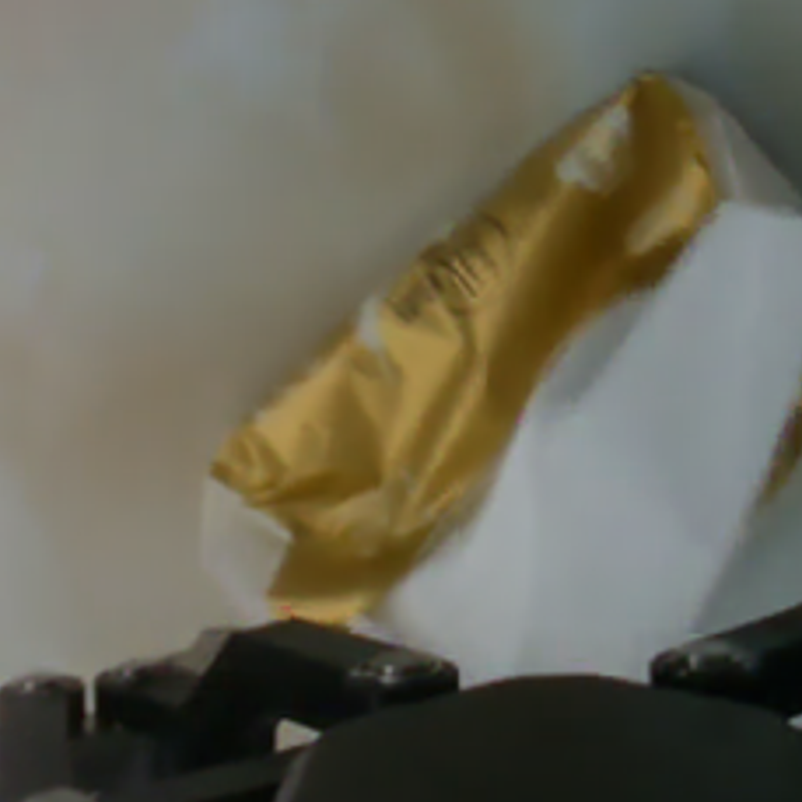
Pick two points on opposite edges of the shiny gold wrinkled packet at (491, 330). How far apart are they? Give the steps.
Real size ≈ 13.4 cm
Endpoints: (288, 538), (709, 107)
Size in the image = sqrt((709 - 288)^2 + (538 - 107)^2) = 602 px
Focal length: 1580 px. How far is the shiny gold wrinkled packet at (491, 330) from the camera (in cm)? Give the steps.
Depth = focal length * real size / size in the image = 1580 * 13.4 / 602 = 35.2 cm
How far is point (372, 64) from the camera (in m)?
0.365
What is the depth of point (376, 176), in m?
0.367
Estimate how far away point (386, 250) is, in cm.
36.7
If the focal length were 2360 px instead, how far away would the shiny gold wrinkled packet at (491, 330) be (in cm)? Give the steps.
Depth = focal length * real size / size in the image = 2360 * 13.4 / 602 = 52.5 cm
